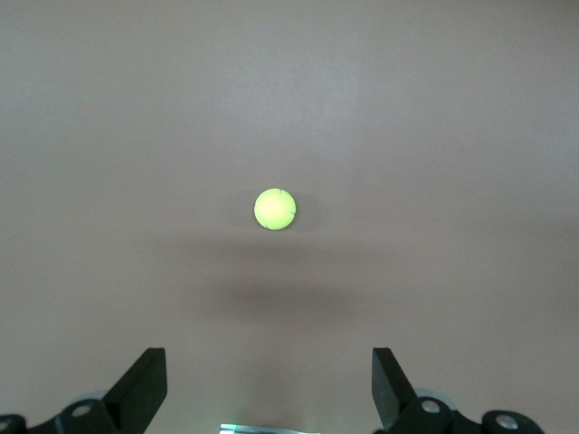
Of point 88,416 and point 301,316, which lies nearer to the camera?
Point 88,416.

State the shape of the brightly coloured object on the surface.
Round, like a sphere.

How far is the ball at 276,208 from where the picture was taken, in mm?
559 mm.

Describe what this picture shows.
A bright yellow-green ball rests on a plain greyish surface, with two black gripper fingers and a sliver of a pale teal-edged object at the bottom edge.

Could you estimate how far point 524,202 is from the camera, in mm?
588 mm.

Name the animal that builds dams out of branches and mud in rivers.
Beavers build dams out of branches and mud.

